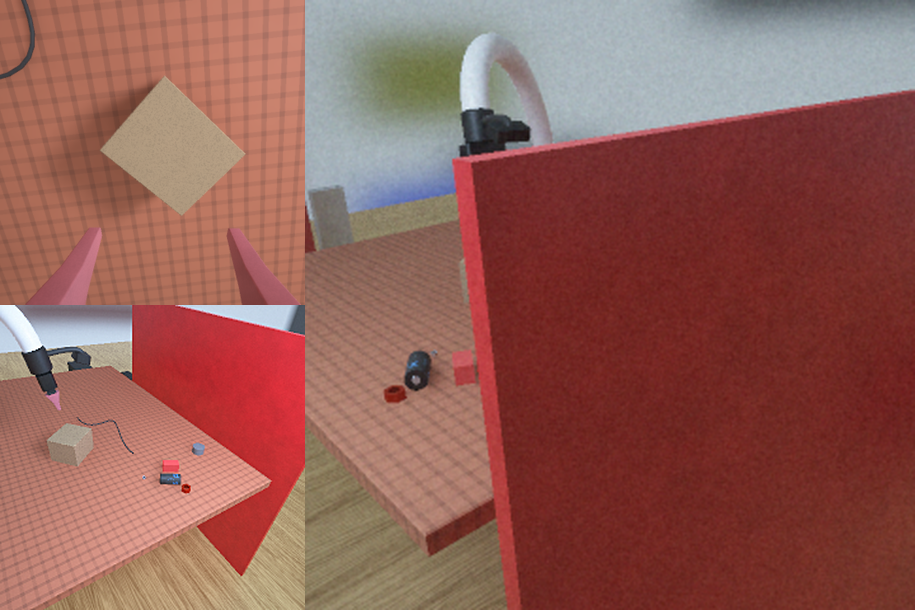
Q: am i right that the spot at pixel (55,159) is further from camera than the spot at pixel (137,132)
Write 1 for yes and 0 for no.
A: 1
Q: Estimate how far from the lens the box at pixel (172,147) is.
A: 22.2 cm
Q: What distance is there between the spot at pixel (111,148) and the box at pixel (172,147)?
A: 5.9 cm
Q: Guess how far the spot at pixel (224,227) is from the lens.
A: 33.7 cm
